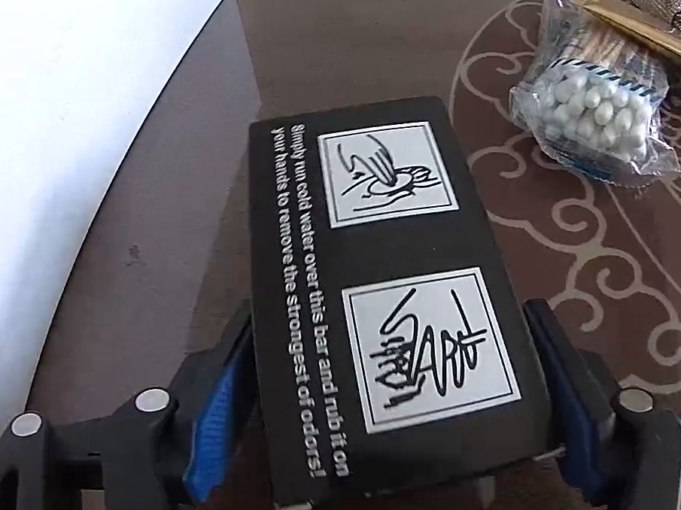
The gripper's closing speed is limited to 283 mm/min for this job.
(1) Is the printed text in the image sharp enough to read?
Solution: Yes, the white printed text is a little soft but can still be read.
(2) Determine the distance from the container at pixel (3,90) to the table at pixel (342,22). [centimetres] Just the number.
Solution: 16.1
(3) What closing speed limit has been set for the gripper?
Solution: The gripper's closing speed limit is 283 mm/min.
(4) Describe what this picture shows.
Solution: A black box printed with instructions and two hand drawings sits between the dark and blue fingers of a gripper, above a brown patterned surface with a bag of cotton swabs at the upper right.
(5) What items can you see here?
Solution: I can see a black box with printed text and drawings, a clear bag of cotton swabs, a brown surface with a swirling pattern, a white object at the left, and the gripper's fingers.
